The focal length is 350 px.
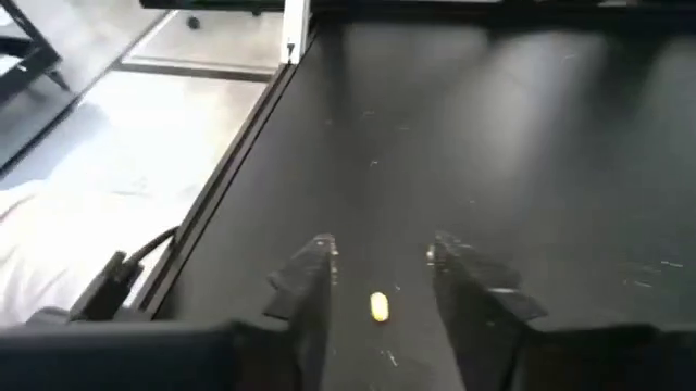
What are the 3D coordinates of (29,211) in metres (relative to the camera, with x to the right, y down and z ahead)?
(-0.404, 0.024, 0.447)

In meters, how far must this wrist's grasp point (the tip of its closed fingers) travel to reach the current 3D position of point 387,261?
0.124

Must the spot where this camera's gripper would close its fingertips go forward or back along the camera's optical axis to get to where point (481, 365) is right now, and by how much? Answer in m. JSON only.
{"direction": "back", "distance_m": 0.037}

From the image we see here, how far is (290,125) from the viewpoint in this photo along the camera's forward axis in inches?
12.52

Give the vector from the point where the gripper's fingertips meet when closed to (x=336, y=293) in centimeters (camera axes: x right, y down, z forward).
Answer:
(-1.7, 4.4, 11.1)

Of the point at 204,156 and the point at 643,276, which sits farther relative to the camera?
the point at 204,156

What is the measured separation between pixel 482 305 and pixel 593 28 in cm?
41.0

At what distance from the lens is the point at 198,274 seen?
0.781 ft

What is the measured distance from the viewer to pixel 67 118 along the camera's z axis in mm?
1839

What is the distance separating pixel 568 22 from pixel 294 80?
0.294 meters

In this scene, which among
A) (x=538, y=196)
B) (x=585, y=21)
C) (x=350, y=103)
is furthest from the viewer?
(x=585, y=21)

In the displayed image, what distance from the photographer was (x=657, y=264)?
0.689 feet

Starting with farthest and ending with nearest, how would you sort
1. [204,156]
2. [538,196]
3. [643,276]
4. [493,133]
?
[204,156] → [493,133] → [538,196] → [643,276]

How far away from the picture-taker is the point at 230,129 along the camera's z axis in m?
1.638

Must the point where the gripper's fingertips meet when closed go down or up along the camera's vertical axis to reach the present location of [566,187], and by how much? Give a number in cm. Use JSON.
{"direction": "up", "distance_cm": 2.2}

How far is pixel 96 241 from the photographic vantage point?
0.435 m

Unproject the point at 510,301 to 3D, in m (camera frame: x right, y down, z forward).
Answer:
(0.031, 0.020, 0.066)

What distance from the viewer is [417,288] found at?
0.216 metres

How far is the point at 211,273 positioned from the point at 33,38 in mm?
2329

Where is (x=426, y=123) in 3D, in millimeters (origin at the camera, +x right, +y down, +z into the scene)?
(68, -59, 302)

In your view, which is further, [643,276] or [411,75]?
[411,75]

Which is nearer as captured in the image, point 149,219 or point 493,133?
point 493,133

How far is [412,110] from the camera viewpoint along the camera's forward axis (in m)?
0.313

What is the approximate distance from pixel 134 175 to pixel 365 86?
1.519 m

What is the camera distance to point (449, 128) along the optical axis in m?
0.295

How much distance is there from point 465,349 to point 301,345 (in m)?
0.038

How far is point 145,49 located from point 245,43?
666 mm
